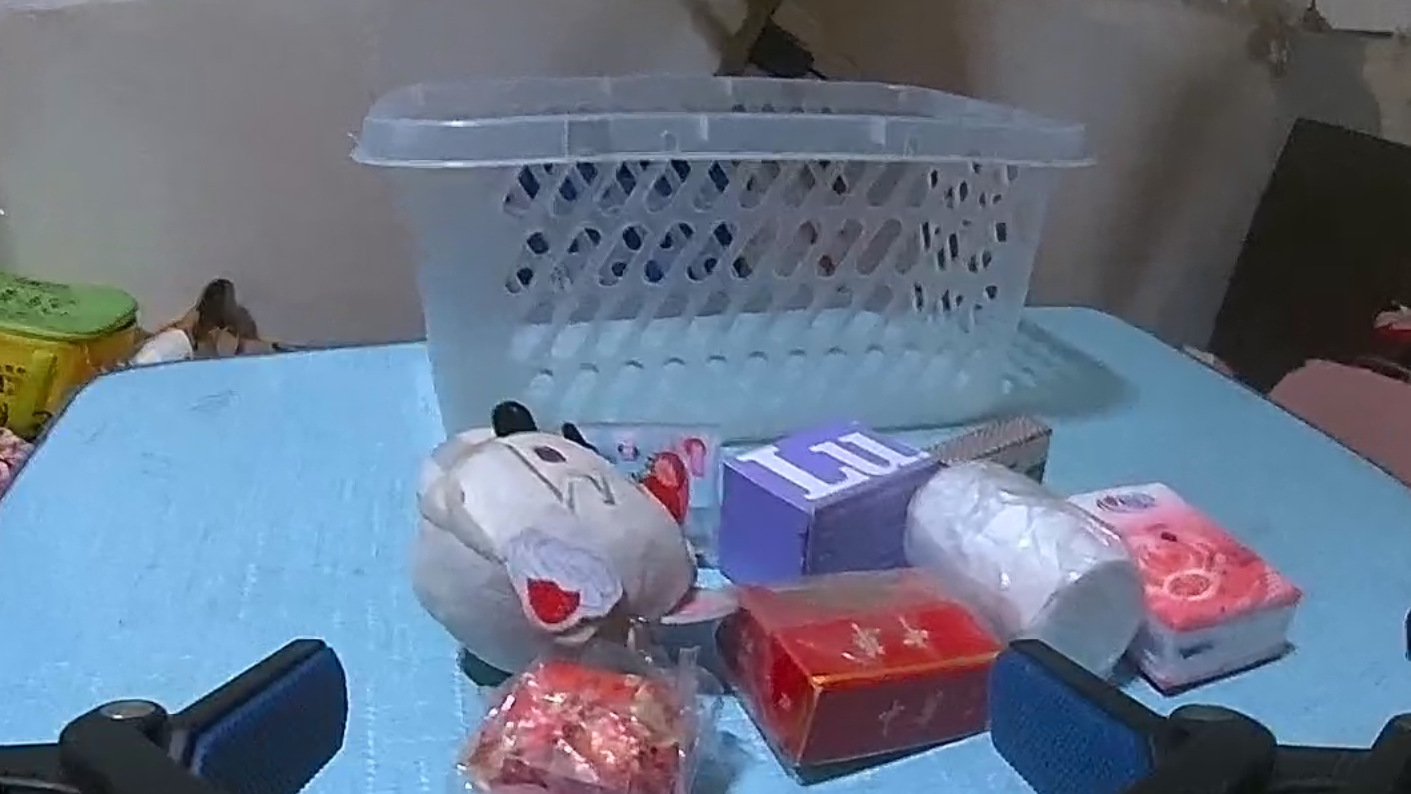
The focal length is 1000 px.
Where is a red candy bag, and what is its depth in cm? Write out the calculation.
Pixel: (587, 751)
Opposite edges: (488, 711), (692, 784)
Span in the image = sqrt((692 - 488)^2 + (784 - 711)^2) = 217 px
True span: about 4.5 cm
Depth = focal length * true span / span in the image = 1000 * 4.5 / 217 = 20.7 cm
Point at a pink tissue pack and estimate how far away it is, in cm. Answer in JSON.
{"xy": [1194, 585], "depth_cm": 24.5}
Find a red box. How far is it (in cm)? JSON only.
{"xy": [860, 665], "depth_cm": 21.9}
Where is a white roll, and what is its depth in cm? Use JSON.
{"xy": [1020, 558], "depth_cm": 23.8}
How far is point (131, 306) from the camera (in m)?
1.019
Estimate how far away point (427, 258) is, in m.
0.340
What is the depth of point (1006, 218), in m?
0.369
